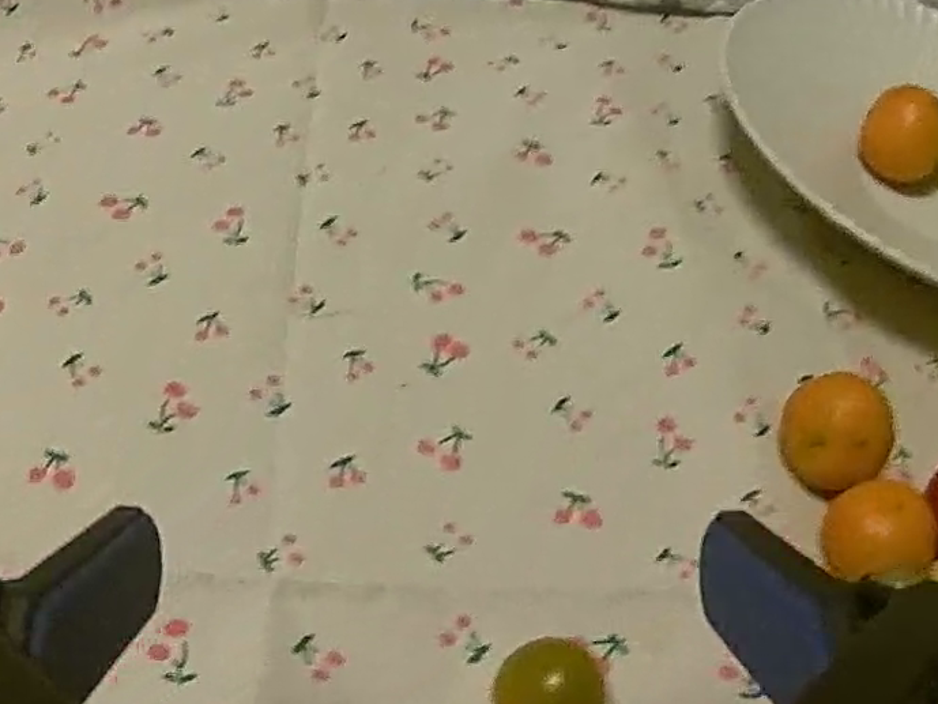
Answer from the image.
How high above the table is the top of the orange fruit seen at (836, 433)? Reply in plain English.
The top of the orange fruit seen at (836, 433) is 1.3 in above the table.
